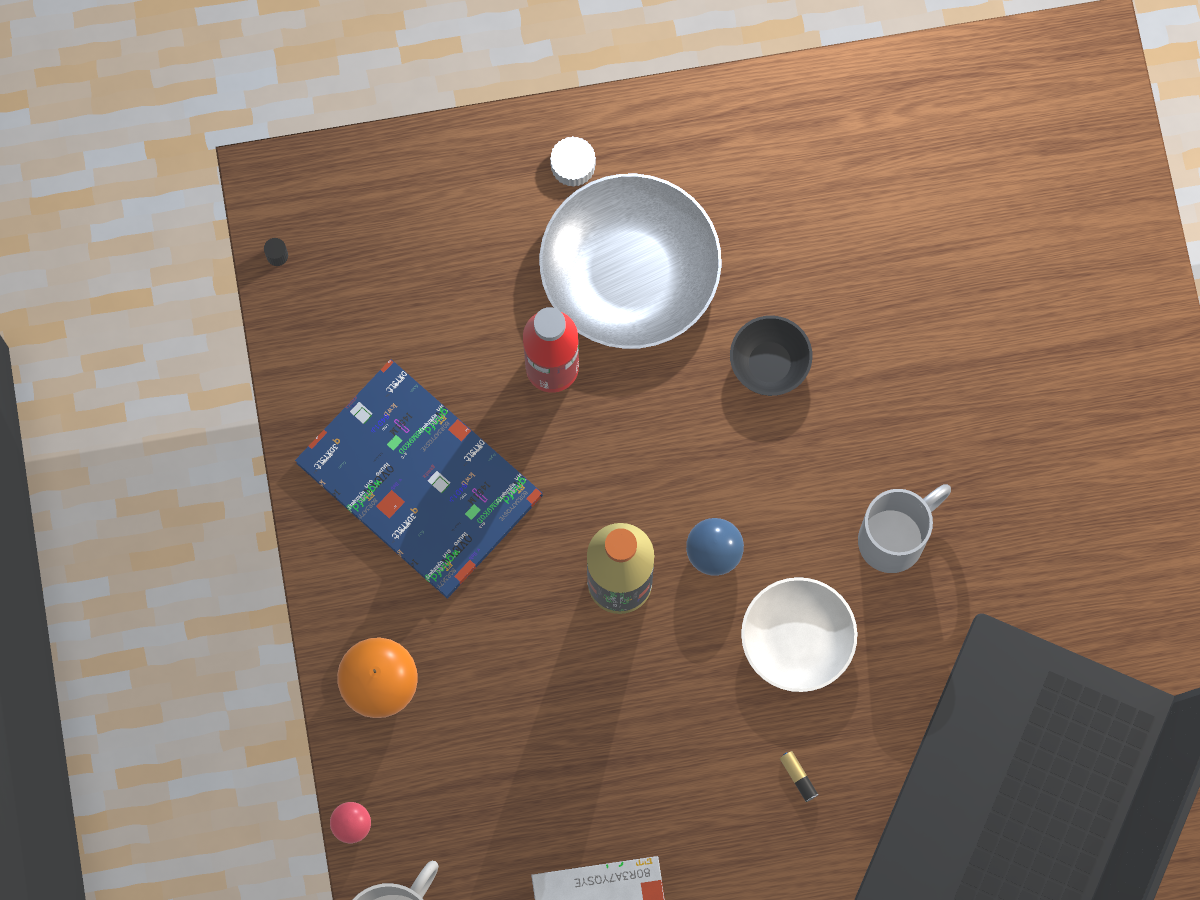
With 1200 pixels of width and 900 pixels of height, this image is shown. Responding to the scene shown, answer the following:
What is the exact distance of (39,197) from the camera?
409.8 cm

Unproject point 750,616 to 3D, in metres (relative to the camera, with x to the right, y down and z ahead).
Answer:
(0.148, 0.164, 3.314)

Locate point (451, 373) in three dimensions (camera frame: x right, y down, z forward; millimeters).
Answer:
(-149, -77, 3390)

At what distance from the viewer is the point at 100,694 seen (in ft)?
13.00

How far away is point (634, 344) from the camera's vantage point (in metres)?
3.36

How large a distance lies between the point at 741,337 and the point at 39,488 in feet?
3.43

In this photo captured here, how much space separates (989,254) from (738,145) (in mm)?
278

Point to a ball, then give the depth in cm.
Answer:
[714, 546], 329.3 cm

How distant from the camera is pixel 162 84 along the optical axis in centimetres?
413.1

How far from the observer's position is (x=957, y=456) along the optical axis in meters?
3.37

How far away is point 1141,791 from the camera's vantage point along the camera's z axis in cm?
325.9

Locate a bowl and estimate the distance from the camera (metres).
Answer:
(799, 634), 3.327 metres

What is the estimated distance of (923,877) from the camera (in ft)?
10.71

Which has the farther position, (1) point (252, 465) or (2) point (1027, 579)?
(1) point (252, 465)

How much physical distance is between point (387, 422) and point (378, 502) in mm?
82

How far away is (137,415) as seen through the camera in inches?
158.96

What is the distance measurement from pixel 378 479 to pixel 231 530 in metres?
0.69

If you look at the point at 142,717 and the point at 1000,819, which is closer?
the point at 1000,819
